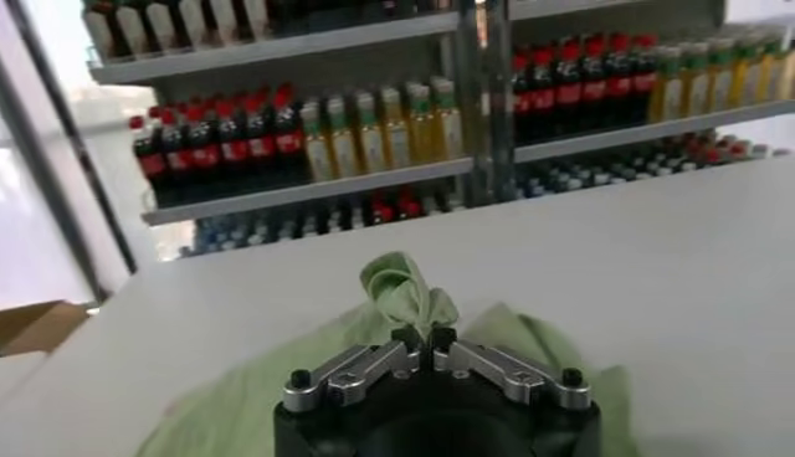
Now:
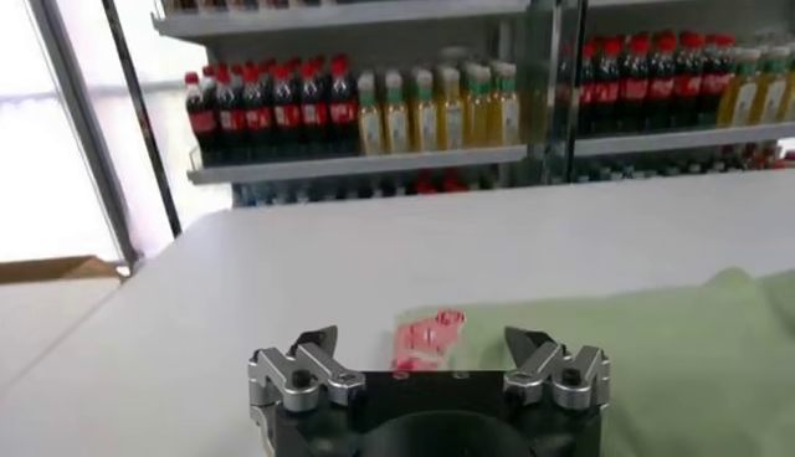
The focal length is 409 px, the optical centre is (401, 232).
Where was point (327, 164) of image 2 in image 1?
[279, 194]
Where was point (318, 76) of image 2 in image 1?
[263, 108]
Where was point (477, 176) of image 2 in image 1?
[432, 188]
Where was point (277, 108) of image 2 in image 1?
[224, 144]
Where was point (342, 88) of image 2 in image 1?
[285, 119]
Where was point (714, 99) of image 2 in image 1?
[644, 97]
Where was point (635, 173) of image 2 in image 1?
[581, 171]
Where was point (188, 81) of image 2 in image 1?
[132, 126]
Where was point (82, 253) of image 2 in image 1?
[51, 300]
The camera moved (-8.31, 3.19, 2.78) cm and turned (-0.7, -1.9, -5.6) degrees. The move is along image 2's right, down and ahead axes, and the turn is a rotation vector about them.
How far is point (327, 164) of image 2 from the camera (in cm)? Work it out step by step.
In image 1: (279, 194)
Lens distortion: small
With the camera's turn undone = (279, 194) rotated by (0.7, 1.9, 5.6) degrees = (298, 178)
Shift in x = 298 - 327 = -29 px
Pixels from centre = 298 - 401 = -103 px
Depth = (focal length * move right - pixels from centre * move ahead) / shift = (409 * (-8.31) - (-103) * 2.78) / (-29) = (-3398.79 - (-286.34)) / (-29) = -3112.45 / (-29) = 107.3 cm
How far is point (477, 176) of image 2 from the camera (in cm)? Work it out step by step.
In image 1: (432, 188)
Lens distortion: small
With the camera's turn undone = (432, 188) rotated by (0.7, 1.9, 5.6) degrees = (450, 187)
Shift in x = 450 - 477 = -27 px
Pixels from centre = 450 - 401 = 49 px
Depth = (focal length * move right - pixels from centre * move ahead) / shift = (409 * (-8.31) - 49 * 2.78) / (-27) = (-3398.79 - 136.22) / (-27) = -3535.01 / (-27) = 130.9 cm
